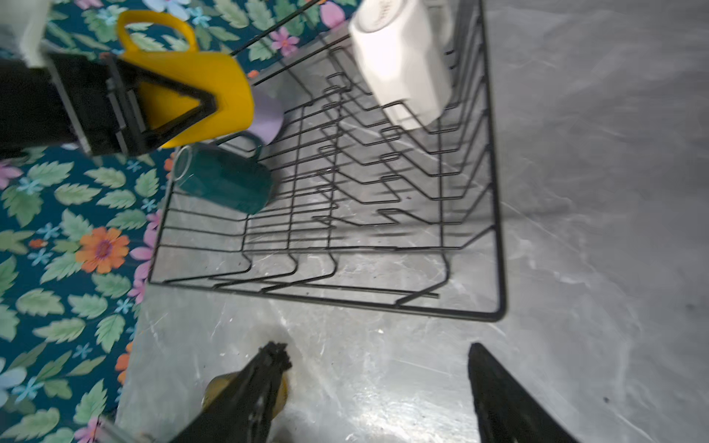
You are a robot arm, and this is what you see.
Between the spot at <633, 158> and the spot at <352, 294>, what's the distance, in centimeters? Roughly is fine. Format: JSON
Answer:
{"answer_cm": 30}
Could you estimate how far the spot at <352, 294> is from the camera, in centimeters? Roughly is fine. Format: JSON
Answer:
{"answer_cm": 32}
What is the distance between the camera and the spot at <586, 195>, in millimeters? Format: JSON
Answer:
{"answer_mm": 222}
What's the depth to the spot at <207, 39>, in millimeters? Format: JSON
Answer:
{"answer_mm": 523}
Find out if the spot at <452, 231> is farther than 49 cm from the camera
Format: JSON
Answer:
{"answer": false}
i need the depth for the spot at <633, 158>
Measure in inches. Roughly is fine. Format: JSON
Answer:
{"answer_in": 8}
